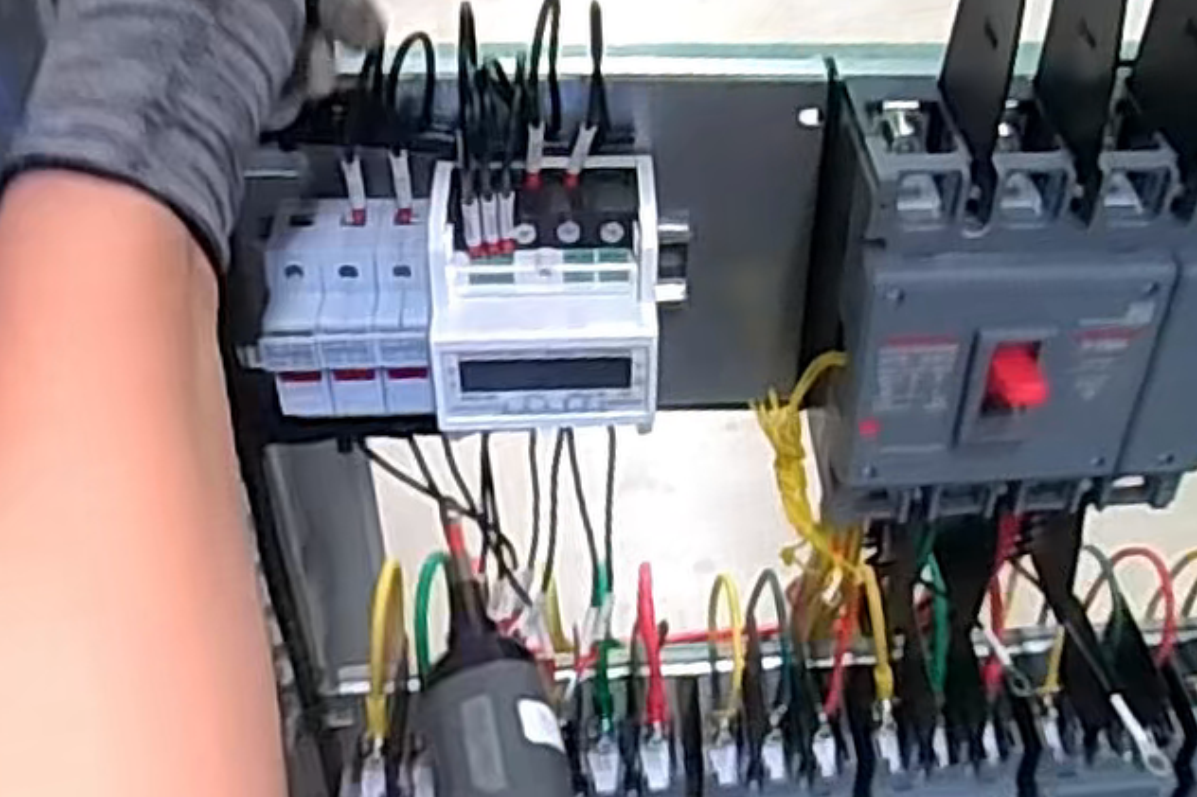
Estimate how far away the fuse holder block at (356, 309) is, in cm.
42.8
